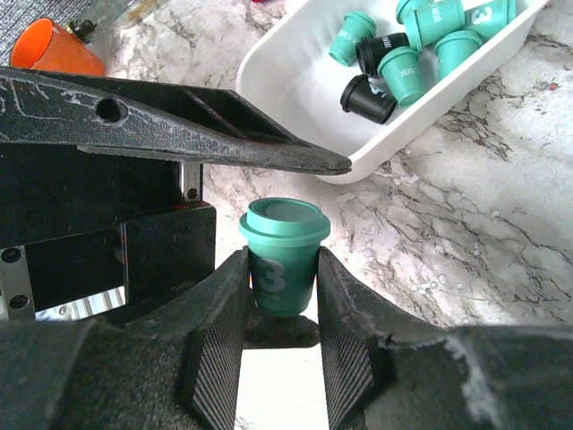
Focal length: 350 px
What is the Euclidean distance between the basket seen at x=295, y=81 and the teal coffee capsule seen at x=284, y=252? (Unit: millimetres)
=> I get 290 millimetres.
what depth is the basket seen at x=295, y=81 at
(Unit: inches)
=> About 14.7 inches.
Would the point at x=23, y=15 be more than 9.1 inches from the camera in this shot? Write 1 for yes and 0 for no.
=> 1
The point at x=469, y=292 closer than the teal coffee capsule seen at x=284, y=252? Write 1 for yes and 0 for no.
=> 0
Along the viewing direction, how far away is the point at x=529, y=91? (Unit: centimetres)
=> 28.4 centimetres, roughly.
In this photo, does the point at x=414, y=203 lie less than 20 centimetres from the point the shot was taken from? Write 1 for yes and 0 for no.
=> 0
